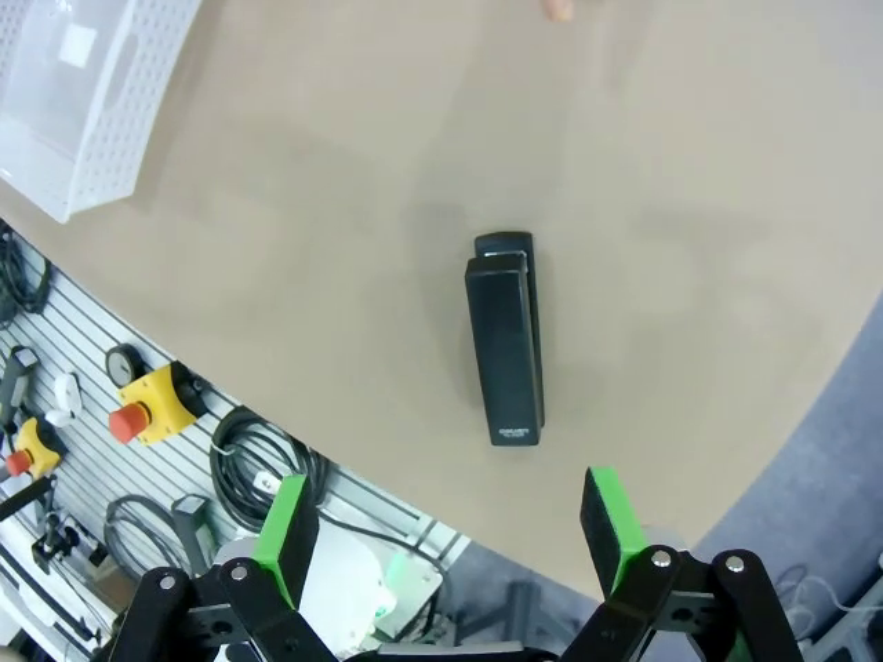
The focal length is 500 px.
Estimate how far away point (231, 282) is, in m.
0.329
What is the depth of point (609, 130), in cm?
25.0
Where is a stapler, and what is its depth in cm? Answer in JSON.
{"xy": [507, 338], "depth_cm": 25.1}
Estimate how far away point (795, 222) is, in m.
0.238
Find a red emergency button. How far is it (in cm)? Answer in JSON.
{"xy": [149, 400], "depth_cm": 48.6}
